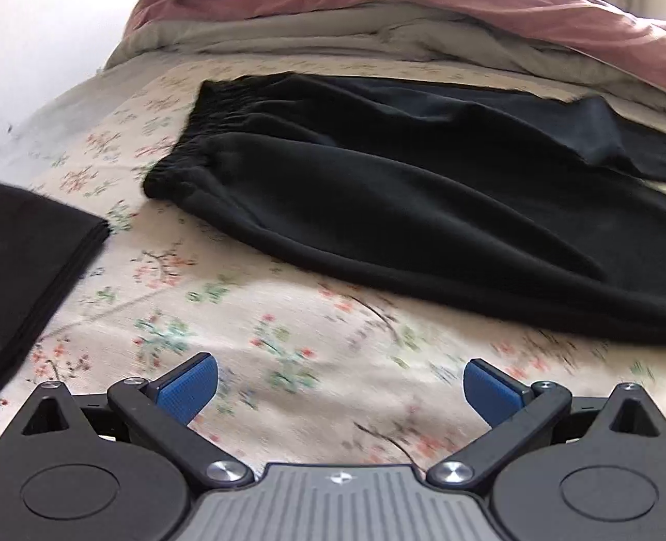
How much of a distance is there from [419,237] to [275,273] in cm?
10.1

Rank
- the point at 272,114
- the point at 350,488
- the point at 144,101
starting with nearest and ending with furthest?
the point at 350,488 → the point at 272,114 → the point at 144,101

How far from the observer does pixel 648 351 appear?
20.2 cm

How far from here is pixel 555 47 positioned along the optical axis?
569 millimetres

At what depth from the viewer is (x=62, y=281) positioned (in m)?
0.236

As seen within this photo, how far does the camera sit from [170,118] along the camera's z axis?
449 millimetres

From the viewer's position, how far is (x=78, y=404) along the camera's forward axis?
8.1cm

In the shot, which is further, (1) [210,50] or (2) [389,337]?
(1) [210,50]

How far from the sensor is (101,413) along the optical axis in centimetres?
8.3

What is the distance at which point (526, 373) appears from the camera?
20.2 cm

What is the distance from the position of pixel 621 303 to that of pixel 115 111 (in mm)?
646

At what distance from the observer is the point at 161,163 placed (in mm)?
325

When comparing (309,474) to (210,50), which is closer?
(309,474)

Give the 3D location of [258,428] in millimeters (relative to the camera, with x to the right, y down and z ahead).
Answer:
(-39, 81, 185)

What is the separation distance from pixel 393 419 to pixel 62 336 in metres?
0.228

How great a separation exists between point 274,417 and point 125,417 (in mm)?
120

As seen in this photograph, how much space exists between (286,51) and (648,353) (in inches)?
28.68

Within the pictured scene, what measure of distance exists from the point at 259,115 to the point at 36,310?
0.860 feet

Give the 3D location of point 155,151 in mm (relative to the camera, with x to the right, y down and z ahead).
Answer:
(-201, -134, 390)

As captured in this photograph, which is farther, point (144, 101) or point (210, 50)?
point (210, 50)

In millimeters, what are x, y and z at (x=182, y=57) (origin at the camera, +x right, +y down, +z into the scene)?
(-321, -449, 681)

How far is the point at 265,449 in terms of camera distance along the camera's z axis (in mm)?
177

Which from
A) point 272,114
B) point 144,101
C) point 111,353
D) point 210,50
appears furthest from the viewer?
point 210,50
